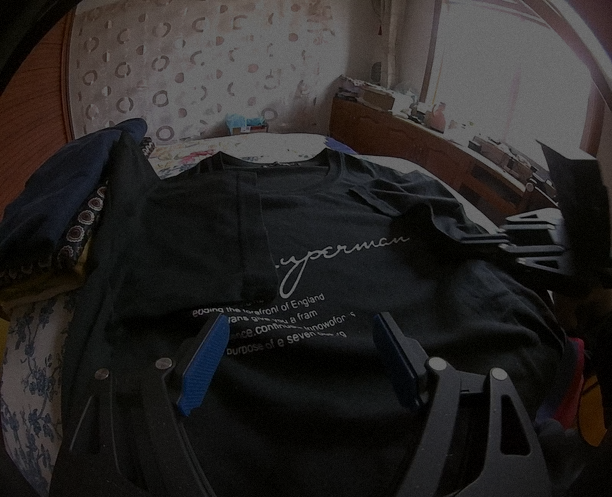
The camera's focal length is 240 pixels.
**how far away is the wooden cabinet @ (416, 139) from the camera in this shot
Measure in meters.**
1.31

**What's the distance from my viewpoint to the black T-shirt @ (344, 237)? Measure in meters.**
0.22

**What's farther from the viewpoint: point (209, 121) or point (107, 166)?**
point (209, 121)

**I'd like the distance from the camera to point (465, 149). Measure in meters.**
1.05

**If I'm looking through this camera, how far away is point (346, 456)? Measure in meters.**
0.09

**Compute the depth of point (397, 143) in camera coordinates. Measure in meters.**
1.45

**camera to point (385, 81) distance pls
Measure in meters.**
1.59

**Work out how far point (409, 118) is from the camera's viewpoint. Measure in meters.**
1.43

